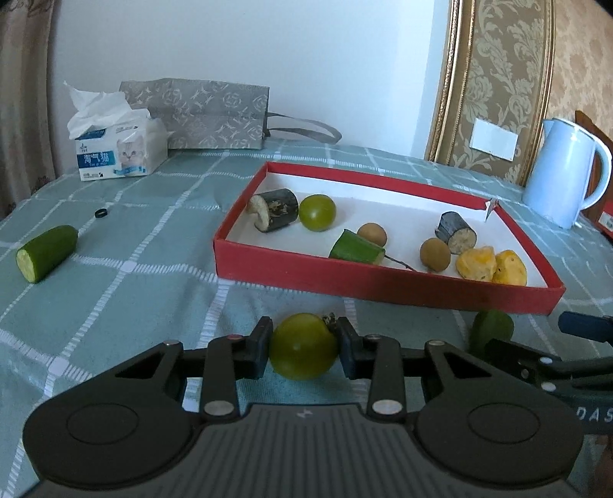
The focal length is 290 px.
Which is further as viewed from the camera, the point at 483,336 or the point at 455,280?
the point at 455,280

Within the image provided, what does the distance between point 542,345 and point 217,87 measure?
22.21 inches

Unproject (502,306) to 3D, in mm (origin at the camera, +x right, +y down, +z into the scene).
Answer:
(168, 43, 199)

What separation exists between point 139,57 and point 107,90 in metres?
0.153

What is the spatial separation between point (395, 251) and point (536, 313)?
16.0cm

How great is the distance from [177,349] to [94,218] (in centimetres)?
26.4

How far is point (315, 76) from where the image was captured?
0.664 m

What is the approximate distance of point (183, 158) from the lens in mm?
434

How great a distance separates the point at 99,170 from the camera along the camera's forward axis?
338mm

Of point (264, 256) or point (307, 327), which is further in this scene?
point (264, 256)

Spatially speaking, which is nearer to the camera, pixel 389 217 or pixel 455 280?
pixel 455 280

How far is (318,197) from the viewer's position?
259 millimetres

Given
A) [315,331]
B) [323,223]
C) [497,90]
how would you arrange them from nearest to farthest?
[315,331] < [323,223] < [497,90]

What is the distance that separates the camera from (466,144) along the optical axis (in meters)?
0.672

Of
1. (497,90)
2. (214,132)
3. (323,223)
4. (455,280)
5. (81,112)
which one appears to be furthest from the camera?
(497,90)

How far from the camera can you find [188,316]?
173 mm

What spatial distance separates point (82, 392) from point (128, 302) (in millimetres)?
137

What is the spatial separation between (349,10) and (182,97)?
519mm

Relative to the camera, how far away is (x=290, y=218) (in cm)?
26.2

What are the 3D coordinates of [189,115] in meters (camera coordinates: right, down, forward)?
(-0.204, -0.247, 0.434)

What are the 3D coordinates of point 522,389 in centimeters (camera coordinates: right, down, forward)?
(5.9, 3.6, 5.5)

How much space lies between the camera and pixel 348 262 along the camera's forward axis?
7.34 inches

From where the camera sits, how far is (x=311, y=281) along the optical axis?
7.86 inches
